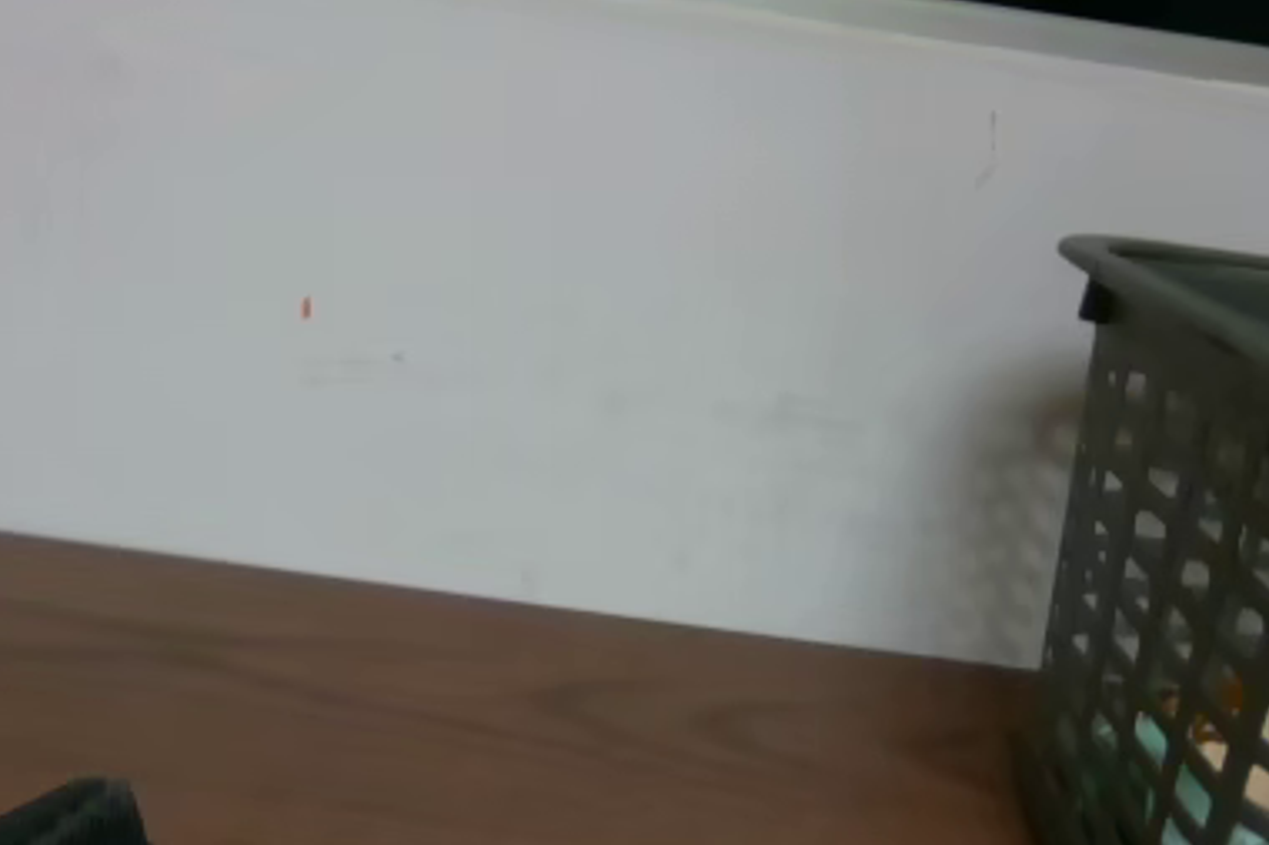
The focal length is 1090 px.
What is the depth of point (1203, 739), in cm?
37.6
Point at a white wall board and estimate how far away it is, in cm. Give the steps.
Location: (666, 385)
Edges: (602, 608), (684, 5)
Apparent size = √((684 - 602)² + (608 - 5)²) = 609 px
True size ≈ 35.2 cm
Depth = focal length × true size / apparent size = 1090 × 35.2 / 609 = 63.0 cm
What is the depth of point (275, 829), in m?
0.463
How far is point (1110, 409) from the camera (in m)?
0.450
